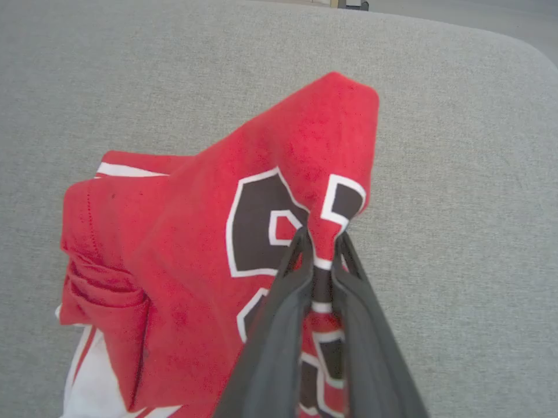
point 23,84 distance from lens - 276 millimetres.
nearest to cam (point 519,118|point 31,376) - Point 31,376.
real distance point 519,118 to point 471,110 - 49 millimetres.
camera depth of point 125,105 - 260 millimetres.
far object point 64,388 vs point 306,15 - Point 306,15.
